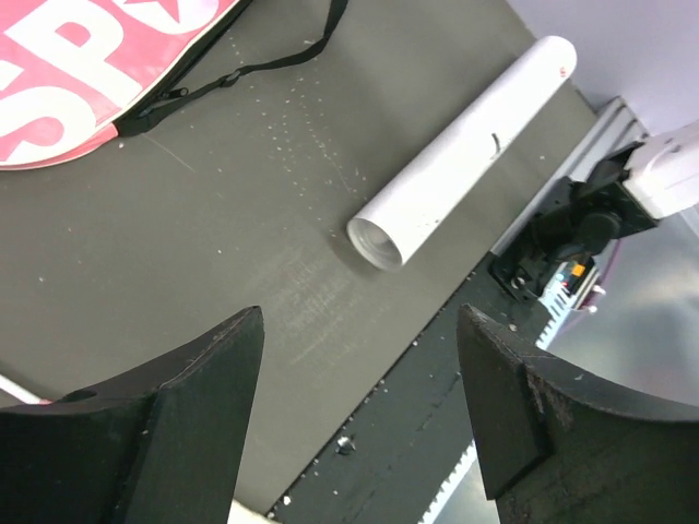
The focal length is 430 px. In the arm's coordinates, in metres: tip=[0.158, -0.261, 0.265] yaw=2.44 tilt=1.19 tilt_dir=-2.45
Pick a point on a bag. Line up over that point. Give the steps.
Bag: pixel (93, 68)
Spot straight below the gripper: (250, 358)
Error right in the picture ≈ -0.151 m
Error up in the picture ≈ 0.231 m
Picture right, in the arm's axes = (cos(yaw), sin(yaw)) = (cos(2.44), sin(2.44)) = (-0.764, 0.645)
Picture up, in the arm's axes = (-sin(yaw), cos(yaw)) = (-0.645, -0.764)
Move = error right · picture right + error up · picture up = -0.151 · (-0.764, 0.645) + 0.231 · (-0.645, -0.764) = (-0.034, -0.274) m
Target = tip + move = (0.158, -0.261) + (-0.034, -0.274) = (0.124, -0.535) m
Length of the move = √((-0.034)² + (-0.274)²) = 0.276 m
Lined up before moving (within 0.02 m)? 0.276 ≥ 0.02, so no
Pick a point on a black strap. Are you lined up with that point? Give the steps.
Black strap: pixel (149, 119)
Spot straight below the gripper: (250, 358)
Error right in the picture ≈ -0.104 m
Error up in the picture ≈ 0.199 m
Picture right, in the arm's axes = (cos(yaw), sin(yaw)) = (cos(2.44), sin(2.44)) = (-0.764, 0.645)
Picture up, in the arm's axes = (-sin(yaw), cos(yaw)) = (-0.645, -0.764)
Move = error right · picture right + error up · picture up = -0.104 · (-0.764, 0.645) + 0.199 · (-0.645, -0.764) = (-0.049, -0.219) m
Target = tip + move = (0.158, -0.261) + (-0.049, -0.219) = (0.109, -0.480) m
Length of the move = √((-0.049)² + (-0.219)²) = 0.224 m
Lined up (within 0.02 m)? 0.224 ≥ 0.02, so no
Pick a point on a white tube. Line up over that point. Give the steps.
White tube: pixel (394, 224)
Spot straight below the gripper: (250, 358)
Error right in the picture ≈ 0.112 m
Error up in the picture ≈ 0.117 m
Picture right, in the arm's axes = (cos(yaw), sin(yaw)) = (cos(2.44), sin(2.44)) = (-0.764, 0.645)
Picture up, in the arm's axes = (-sin(yaw), cos(yaw)) = (-0.645, -0.764)
Move = error right · picture right + error up · picture up = 0.112 · (-0.764, 0.645) + 0.117 · (-0.645, -0.764) = (-0.161, -0.017) m
Target = tip + move = (0.158, -0.261) + (-0.161, -0.017) = (-0.003, -0.278) m
Length of the move = √((-0.161)² + (-0.017)²) = 0.162 m
Lined up before moving (within 0.02 m)? 0.162 ≥ 0.02, so no
